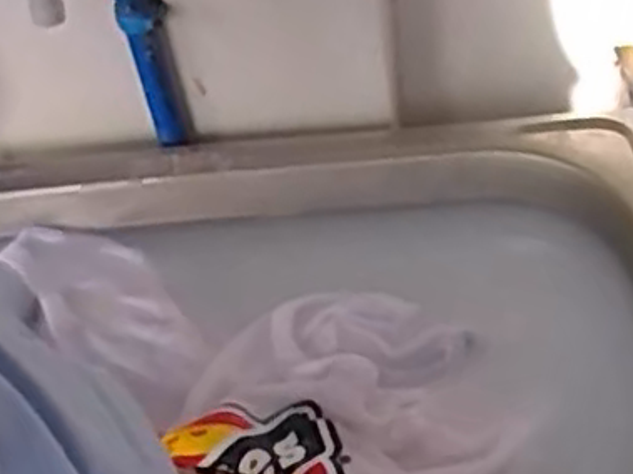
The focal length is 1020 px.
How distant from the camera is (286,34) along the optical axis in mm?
746

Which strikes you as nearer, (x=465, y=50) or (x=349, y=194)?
(x=349, y=194)

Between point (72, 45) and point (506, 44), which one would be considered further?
point (506, 44)

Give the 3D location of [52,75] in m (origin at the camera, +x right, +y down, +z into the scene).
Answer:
(-0.179, -0.111, 0.732)

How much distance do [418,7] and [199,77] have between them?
0.229 meters

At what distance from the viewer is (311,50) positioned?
0.781 metres

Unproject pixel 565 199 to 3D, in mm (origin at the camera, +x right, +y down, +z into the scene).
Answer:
(172, -26, 688)

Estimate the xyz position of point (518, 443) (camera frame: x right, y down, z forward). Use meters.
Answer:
(0.113, 0.116, 0.565)

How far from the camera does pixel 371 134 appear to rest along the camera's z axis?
732mm

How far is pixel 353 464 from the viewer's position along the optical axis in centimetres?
55.6

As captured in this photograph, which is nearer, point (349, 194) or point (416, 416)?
point (416, 416)

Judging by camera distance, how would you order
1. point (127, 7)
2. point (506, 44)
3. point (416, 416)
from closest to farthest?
point (416, 416)
point (127, 7)
point (506, 44)

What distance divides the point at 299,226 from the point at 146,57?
0.155m

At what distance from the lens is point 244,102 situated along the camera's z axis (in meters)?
0.810

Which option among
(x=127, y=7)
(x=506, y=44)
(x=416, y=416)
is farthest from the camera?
(x=506, y=44)

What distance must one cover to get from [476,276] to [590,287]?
8.0 centimetres

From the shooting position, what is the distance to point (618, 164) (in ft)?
2.209

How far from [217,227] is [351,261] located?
3.86 inches

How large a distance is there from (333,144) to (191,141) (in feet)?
0.325

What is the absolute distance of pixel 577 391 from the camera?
0.652 meters

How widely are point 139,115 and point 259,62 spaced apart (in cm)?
9.7

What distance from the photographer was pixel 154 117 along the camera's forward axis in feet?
2.419

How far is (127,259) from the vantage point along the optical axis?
28.47 inches
